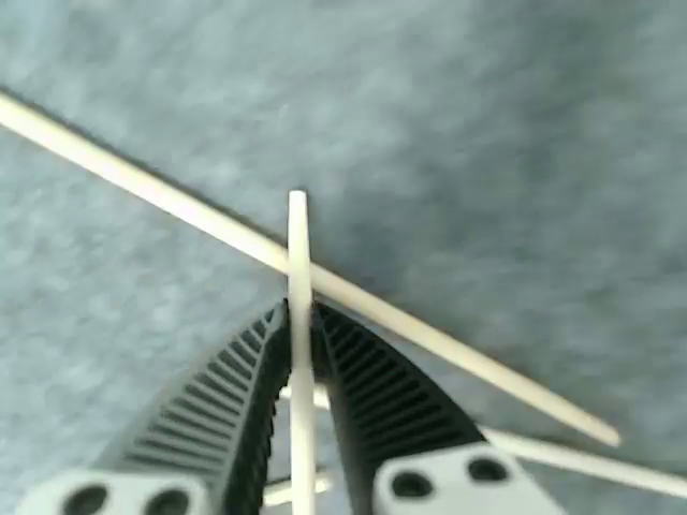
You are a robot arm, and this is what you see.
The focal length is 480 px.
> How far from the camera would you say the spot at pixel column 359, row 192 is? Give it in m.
0.118
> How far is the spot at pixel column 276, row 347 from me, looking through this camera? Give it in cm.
11.2
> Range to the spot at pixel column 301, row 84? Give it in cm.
11.1
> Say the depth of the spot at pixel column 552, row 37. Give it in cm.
10.9
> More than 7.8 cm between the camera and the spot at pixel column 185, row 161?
yep
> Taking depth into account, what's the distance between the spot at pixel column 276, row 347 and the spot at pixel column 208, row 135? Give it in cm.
5.2
